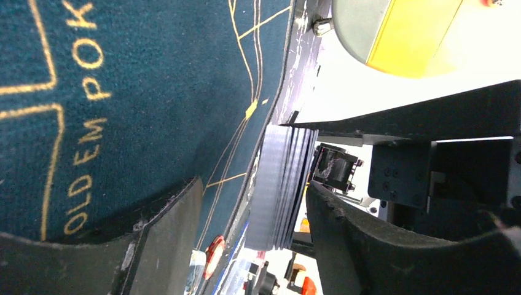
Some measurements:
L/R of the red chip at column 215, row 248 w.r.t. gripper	Left
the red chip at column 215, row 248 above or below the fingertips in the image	Below
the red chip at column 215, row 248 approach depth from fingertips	7 mm
